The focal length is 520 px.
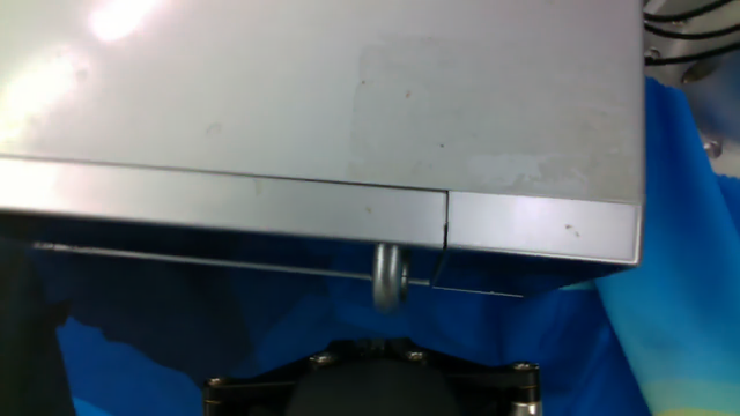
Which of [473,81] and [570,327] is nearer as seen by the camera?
[473,81]

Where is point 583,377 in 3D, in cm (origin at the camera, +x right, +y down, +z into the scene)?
(17.4, 13.5, 43.7)

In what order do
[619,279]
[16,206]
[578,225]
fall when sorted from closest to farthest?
[578,225], [16,206], [619,279]

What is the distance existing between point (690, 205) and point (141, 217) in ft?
1.352

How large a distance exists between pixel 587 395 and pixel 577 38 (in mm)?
327

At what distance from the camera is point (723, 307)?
415 millimetres

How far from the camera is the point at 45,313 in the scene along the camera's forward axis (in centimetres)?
50.0

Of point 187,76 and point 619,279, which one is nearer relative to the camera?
point 187,76

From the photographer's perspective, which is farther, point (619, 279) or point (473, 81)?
point (619, 279)

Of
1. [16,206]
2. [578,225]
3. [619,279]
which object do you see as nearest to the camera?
[578,225]

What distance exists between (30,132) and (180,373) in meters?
0.308

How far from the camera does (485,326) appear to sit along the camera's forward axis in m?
0.457

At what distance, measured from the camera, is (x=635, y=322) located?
16.85 inches

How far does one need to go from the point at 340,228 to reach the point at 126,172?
0.095 meters

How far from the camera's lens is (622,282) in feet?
1.424

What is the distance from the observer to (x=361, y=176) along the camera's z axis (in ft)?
0.697

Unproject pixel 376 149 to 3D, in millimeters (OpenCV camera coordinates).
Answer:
(1, -27, 214)

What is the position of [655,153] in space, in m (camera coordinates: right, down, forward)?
(0.236, -0.052, 0.441)

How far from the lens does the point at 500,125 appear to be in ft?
0.691

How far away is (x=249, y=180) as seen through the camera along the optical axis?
0.711 feet

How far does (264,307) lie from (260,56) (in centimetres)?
30.3

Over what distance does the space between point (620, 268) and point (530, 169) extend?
0.176 feet

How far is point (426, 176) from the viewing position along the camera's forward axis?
0.689 ft
